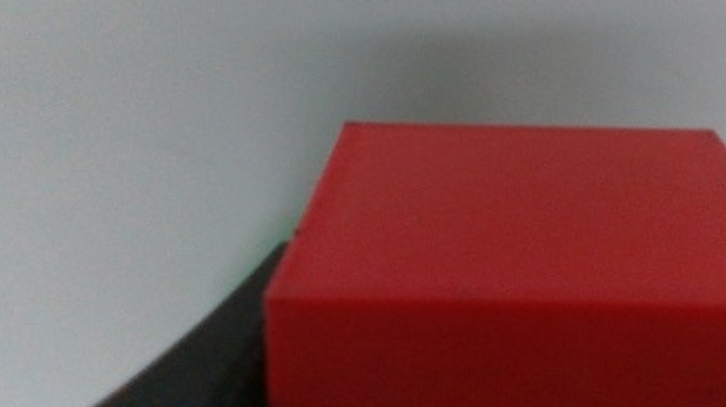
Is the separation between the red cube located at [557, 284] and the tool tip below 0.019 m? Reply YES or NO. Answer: NO
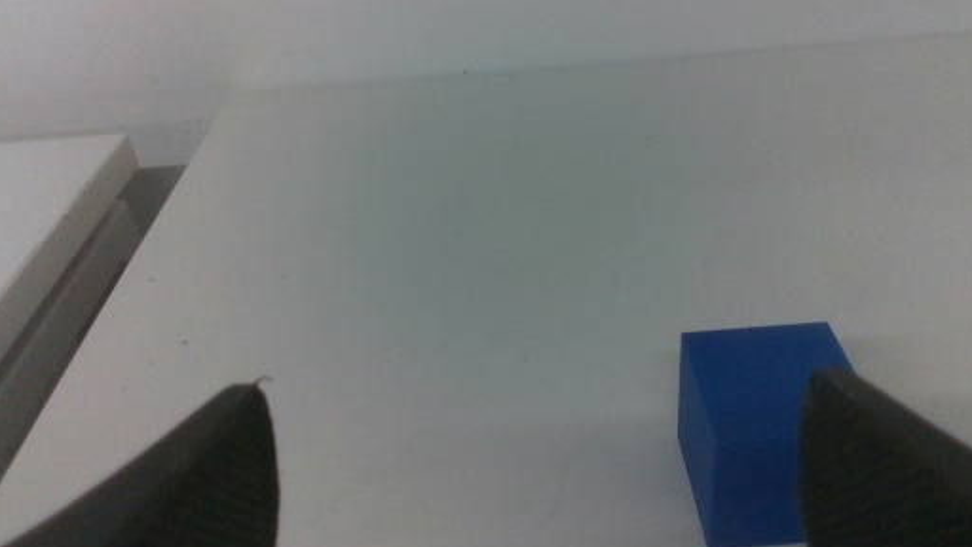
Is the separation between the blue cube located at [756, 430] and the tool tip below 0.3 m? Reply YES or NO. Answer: YES
